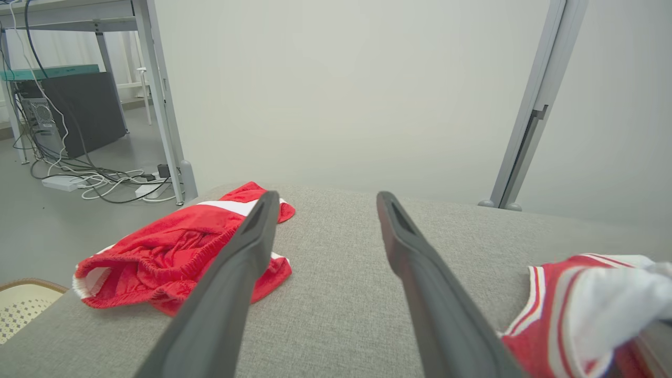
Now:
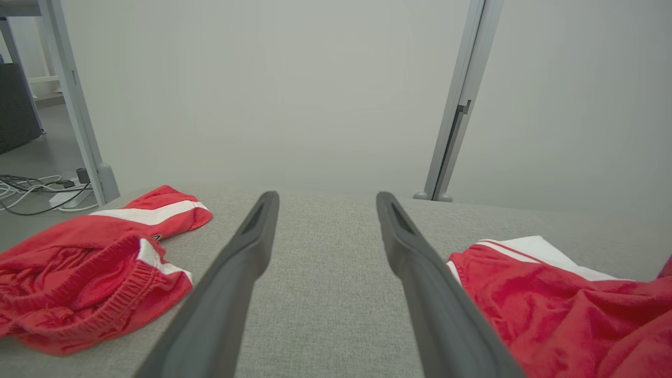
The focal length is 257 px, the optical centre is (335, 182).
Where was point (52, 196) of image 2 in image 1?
[137, 188]
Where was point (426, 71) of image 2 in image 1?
[498, 74]
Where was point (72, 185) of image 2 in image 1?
[154, 178]
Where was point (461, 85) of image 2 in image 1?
[537, 89]
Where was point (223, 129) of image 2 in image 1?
[291, 132]
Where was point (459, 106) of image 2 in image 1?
[533, 111]
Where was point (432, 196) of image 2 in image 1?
[499, 205]
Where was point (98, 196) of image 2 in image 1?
[176, 189]
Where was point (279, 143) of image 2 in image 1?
[341, 146]
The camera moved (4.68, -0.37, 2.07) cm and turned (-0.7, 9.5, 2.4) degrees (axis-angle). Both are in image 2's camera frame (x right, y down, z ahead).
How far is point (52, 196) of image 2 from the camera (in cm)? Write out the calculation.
Match in image 1: (137, 188)
Lens distortion: too large to triangulate
Estimated depth: about 98.3 cm
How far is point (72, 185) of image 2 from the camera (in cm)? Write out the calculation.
Match in image 1: (154, 178)
Lens distortion: too large to triangulate
Estimated depth: about 105.3 cm
